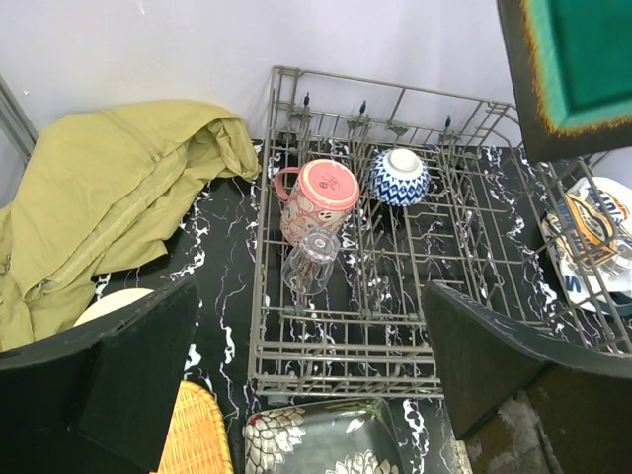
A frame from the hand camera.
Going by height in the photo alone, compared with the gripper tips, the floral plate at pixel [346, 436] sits lower.
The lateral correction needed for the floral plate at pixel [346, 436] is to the right.
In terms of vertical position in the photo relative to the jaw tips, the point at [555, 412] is further down.
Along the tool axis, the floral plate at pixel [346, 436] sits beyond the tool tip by 46 mm.
